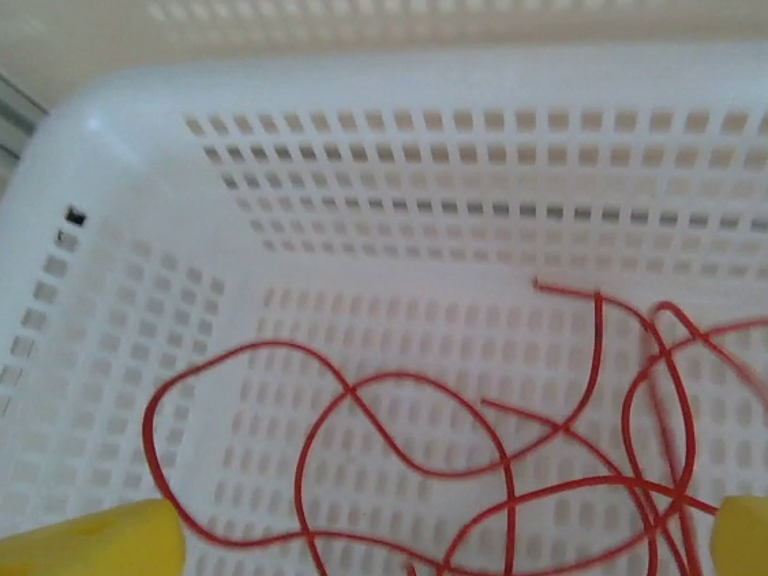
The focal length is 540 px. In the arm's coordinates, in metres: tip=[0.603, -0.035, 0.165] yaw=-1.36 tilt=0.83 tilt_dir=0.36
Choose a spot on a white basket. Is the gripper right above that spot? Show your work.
White basket: at (368, 210)
Going straight down, the gripper lands at: (499, 529)
Error right in the image ≈ -0.045 m
Error up in the image ≈ 0.127 m
Image right, in the arm's axes = (cos(yaw), sin(yaw)) = (cos(-1.36), sin(-1.36)) = (0.209, -0.978)
Image up, in the arm's axes = (-sin(yaw), cos(yaw)) = (0.978, 0.209)
Move = error right * image right + error up * image up = -0.045 * (0.209, -0.978) + 0.127 * (0.978, 0.209) = (0.115, 0.071) m
Goal = tip + move = (0.603, -0.035) + (0.115, 0.071) = (0.718, 0.036) m
Length of the move = sqrt(0.115^2 + 0.071^2) = 0.135 m
Lined up (within 0.02 m)? 0.135 >= 0.02, so no
